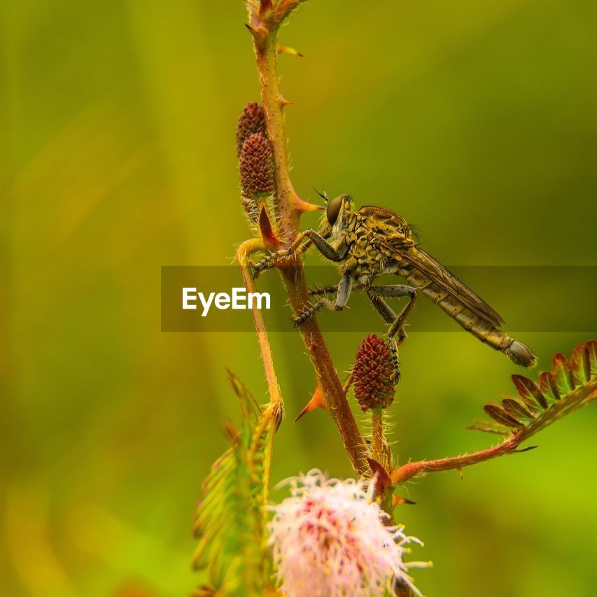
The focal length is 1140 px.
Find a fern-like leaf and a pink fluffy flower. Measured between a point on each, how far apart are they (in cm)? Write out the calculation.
Fern-like leaf: pixel (237, 502), depth ≈ 8.2 cm
Pink fluffy flower: pixel (334, 540), depth ≈ 9.3 cm
Gap across the image ≈ 0.9 cm
Depth gap = 9.3 - 8.2 = 1.1 cm
Distance = sqrt(gap across the image^2 + depth gap^2) = sqrt(0.9^2 + 1.1^2) = 1.4 cm
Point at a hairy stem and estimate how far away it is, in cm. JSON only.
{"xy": [260, 319], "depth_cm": 10.2}
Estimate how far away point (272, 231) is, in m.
0.100
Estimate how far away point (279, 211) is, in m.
0.102
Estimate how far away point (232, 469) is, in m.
0.083
